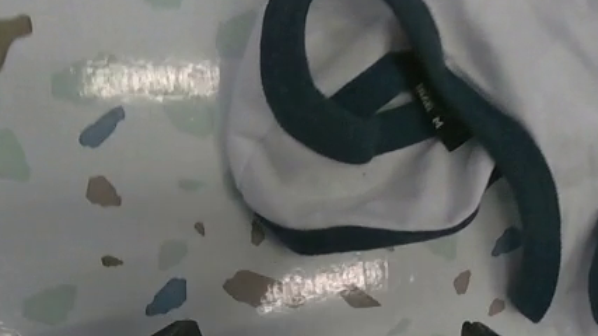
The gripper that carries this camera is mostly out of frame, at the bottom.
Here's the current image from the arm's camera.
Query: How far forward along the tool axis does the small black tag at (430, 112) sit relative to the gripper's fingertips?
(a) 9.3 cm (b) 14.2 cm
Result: a
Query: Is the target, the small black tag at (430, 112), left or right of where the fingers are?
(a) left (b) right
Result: b
